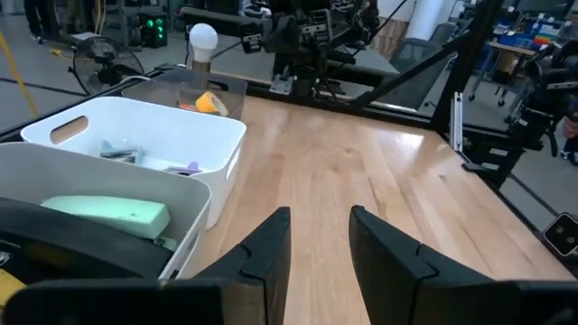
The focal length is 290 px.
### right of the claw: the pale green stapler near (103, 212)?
no

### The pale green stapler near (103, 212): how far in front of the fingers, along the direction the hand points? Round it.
0.11 metres

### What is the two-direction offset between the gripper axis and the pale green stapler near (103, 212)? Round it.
left: 0.16 metres, down: 0.06 metres

